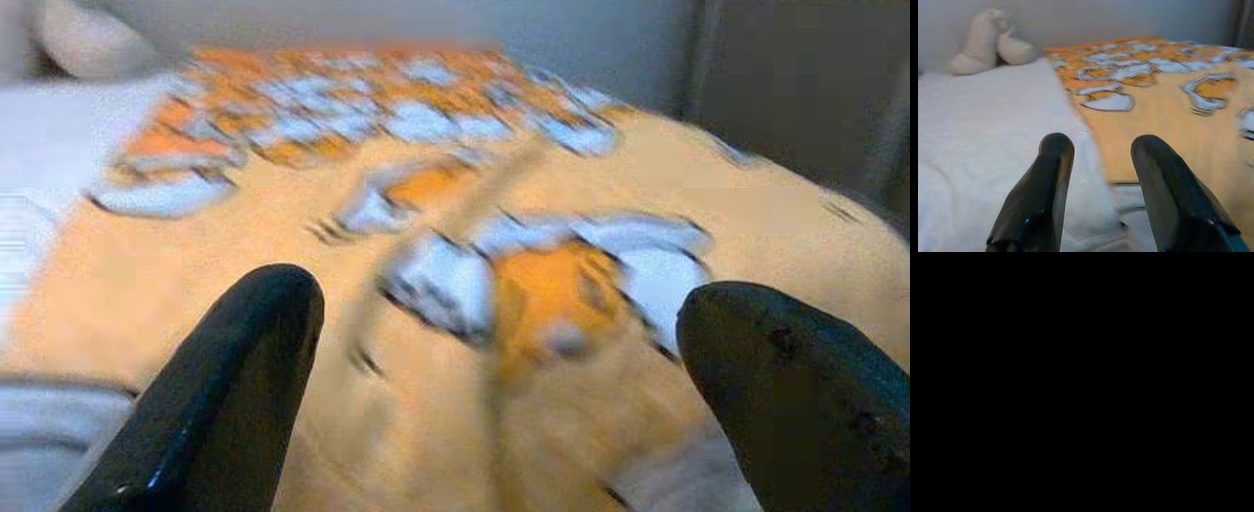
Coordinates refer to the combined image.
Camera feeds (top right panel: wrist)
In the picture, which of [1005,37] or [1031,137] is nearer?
[1031,137]

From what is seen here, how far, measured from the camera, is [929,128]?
587mm

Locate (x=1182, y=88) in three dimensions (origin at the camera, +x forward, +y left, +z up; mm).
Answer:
(590, -266, 105)

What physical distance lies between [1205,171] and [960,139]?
533mm

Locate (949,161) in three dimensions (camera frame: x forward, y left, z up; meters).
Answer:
(0.437, 0.288, -0.074)

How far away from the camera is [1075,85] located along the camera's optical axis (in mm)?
735

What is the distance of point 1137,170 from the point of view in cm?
10.6

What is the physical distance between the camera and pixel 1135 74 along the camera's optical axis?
0.759 metres

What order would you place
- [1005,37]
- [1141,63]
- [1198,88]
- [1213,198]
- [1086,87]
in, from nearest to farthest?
[1213,198]
[1198,88]
[1086,87]
[1141,63]
[1005,37]

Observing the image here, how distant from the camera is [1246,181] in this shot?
1.115ft

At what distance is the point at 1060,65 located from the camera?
1.000m

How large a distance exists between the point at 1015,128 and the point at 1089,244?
1.083ft

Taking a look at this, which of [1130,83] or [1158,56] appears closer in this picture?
[1130,83]

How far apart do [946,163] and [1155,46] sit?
107.2 cm

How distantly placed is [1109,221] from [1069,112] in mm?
320

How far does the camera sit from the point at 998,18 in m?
1.125

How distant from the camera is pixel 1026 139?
18.92 inches

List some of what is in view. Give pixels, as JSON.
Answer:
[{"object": "pale stuffed toy", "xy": [992, 44]}]
